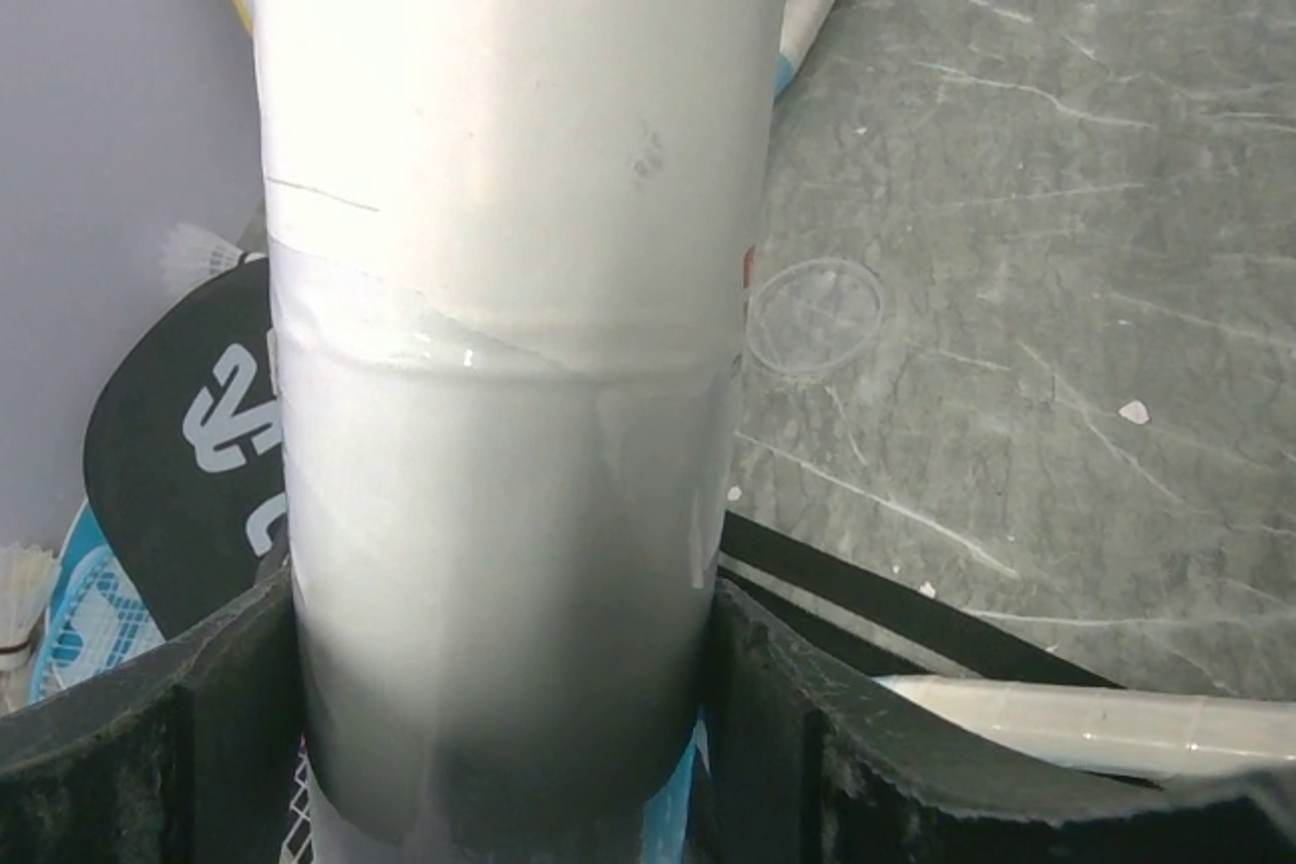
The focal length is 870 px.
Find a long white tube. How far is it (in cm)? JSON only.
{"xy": [515, 145], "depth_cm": 8.4}
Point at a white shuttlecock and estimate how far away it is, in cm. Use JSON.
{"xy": [7, 573], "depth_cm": 57.9}
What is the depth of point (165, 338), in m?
0.62
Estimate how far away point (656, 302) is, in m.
0.09
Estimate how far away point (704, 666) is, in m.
0.13
